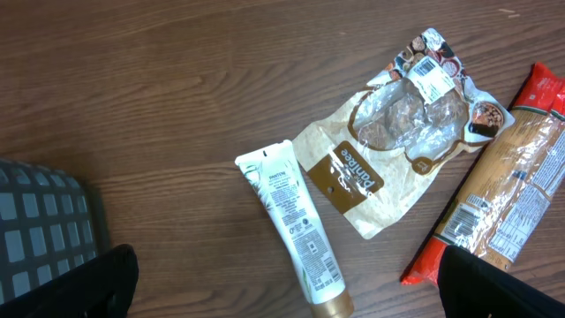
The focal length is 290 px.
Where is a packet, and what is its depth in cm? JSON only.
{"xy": [373, 151], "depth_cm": 33.4}
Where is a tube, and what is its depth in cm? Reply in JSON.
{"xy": [269, 167], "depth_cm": 34.5}
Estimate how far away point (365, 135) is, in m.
0.336
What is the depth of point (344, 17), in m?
0.386
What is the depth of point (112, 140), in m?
0.398
